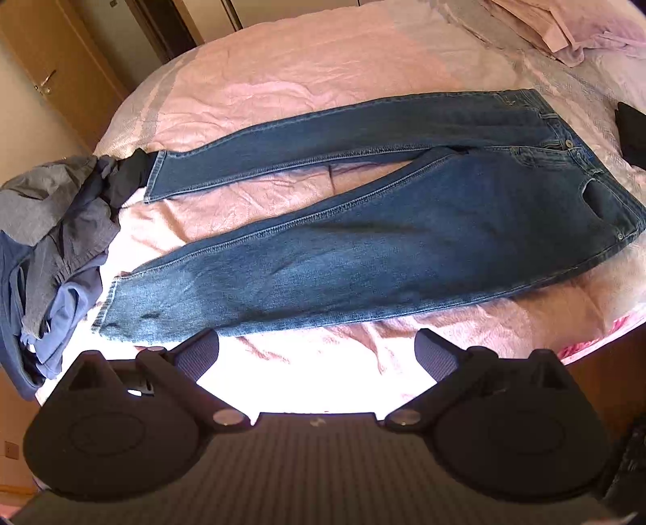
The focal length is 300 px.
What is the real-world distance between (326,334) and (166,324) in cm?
26.2

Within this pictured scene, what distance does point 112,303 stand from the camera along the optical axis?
0.497 m

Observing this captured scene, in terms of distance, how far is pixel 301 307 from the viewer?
40.8 centimetres

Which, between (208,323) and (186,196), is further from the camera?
(186,196)

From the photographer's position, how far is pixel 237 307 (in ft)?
1.416

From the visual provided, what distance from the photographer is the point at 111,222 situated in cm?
61.3

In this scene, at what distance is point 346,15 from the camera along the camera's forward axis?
3.091 ft

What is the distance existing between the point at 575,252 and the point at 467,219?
7.30 inches

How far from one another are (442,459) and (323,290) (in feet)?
1.191

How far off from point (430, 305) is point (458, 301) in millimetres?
38

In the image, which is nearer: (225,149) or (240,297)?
(240,297)

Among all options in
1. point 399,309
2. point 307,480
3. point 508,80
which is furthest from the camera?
point 508,80

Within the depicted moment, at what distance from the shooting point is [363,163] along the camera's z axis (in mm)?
537

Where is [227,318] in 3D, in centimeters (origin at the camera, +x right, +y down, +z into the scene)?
(-13.7, 7.6, 42.4)

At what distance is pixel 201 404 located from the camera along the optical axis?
73 millimetres

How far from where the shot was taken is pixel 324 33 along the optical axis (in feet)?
2.949

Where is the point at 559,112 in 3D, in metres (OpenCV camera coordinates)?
(0.547, -0.353, 0.463)

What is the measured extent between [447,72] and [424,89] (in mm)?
116

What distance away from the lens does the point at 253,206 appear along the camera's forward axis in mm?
554

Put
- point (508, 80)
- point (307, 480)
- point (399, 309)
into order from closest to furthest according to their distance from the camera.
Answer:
1. point (307, 480)
2. point (399, 309)
3. point (508, 80)

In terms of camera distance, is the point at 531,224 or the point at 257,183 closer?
the point at 531,224

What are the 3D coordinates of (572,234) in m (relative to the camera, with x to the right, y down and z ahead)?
(0.390, -0.049, 0.347)

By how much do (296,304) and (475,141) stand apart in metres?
0.445
